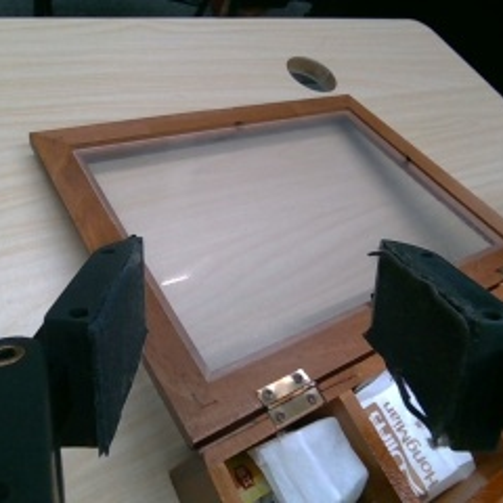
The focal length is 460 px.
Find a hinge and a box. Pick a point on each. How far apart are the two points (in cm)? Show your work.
Hinge: pixel (292, 397), depth ≈ 17.7 cm
Box: pixel (263, 191), depth ≈ 30.8 cm
Gap in the image plane ≈ 9.7 cm
Depth gap = 30.8 − 17.7 = 13.1 cm
Total distance = √(gap in the image plane² + depth gap²) = √(9.7² + 13.1²) = 16.3 cm
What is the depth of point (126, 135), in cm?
27.6
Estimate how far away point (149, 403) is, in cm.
20.9
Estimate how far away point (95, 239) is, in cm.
21.3
